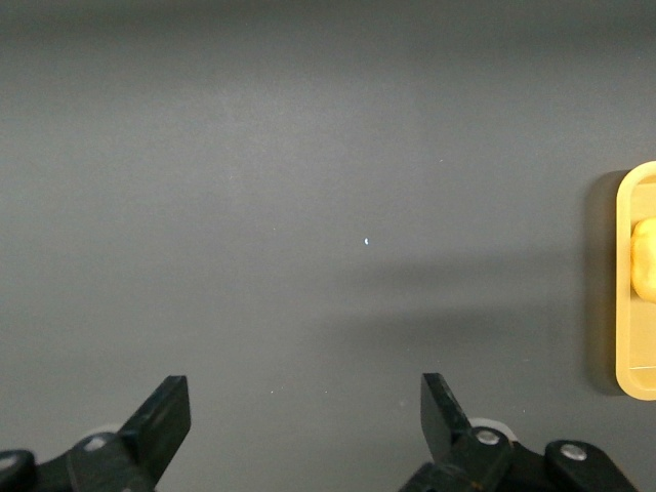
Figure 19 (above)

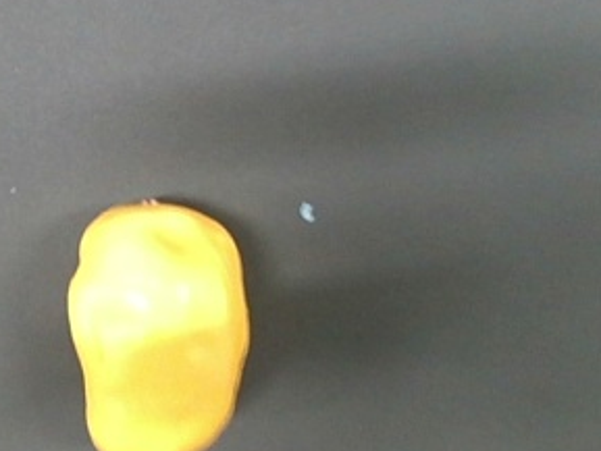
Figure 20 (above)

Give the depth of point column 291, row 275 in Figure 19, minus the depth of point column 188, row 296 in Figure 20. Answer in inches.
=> 8.5
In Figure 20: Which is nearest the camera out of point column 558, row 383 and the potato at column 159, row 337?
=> potato at column 159, row 337
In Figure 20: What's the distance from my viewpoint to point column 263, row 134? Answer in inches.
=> 11.3
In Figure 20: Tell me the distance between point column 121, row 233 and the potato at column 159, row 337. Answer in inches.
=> 1.4
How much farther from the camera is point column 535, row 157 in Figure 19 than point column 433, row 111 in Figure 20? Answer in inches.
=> 5.4
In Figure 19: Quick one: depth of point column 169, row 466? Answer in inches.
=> 19.9
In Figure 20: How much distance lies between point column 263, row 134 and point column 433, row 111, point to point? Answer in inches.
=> 2.4
